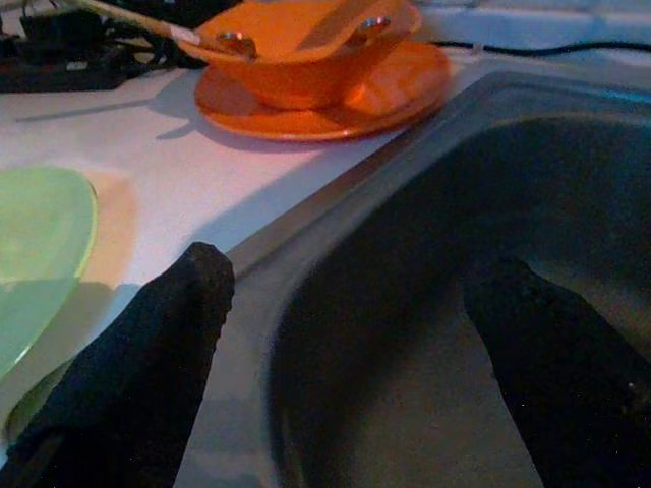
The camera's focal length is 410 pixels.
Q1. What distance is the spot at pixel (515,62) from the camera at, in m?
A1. 0.375 m

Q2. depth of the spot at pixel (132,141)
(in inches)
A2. 12.5 in

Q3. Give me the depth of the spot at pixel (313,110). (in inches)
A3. 12.5 in

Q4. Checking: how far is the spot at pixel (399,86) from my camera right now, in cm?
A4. 32.1 cm

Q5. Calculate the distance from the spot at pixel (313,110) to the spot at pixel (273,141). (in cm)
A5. 4.9 cm

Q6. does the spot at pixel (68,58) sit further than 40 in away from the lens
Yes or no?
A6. no

